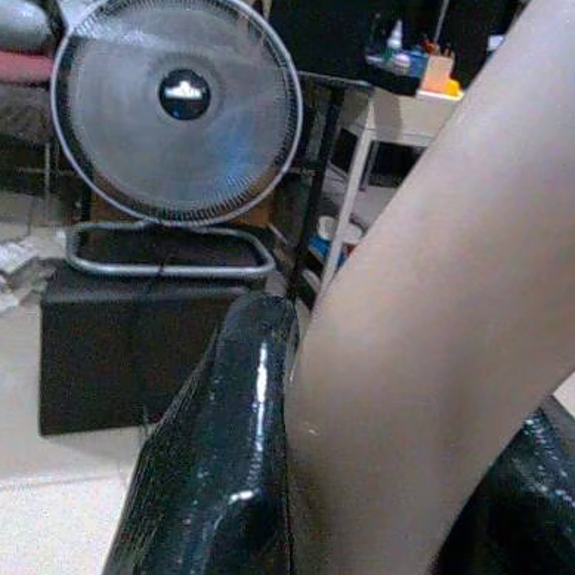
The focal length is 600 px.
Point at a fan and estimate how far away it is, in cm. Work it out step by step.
Location: (176, 107)
Opposite edges: (56, 128), (299, 128)
Apparent size = 299 − 56 = 243 px
Actual size ≈ 39.8 cm
Depth = focal length × actual size / apparent size = 600 × 39.8 / 243 = 98.3 cm
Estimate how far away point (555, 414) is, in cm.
6.4
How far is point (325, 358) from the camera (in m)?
0.061
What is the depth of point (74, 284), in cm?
96.0
